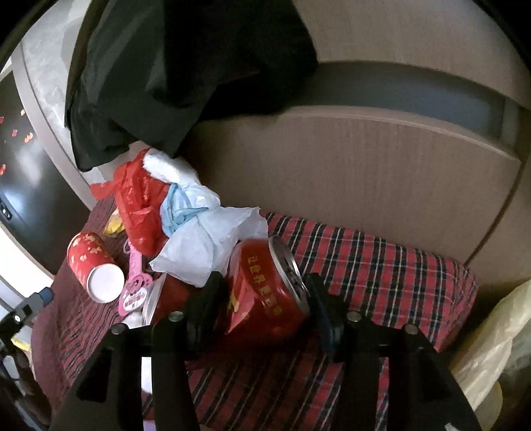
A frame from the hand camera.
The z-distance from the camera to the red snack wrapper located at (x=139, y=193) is 14.1 cm.
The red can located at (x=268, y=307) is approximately 3.7 cm in width.
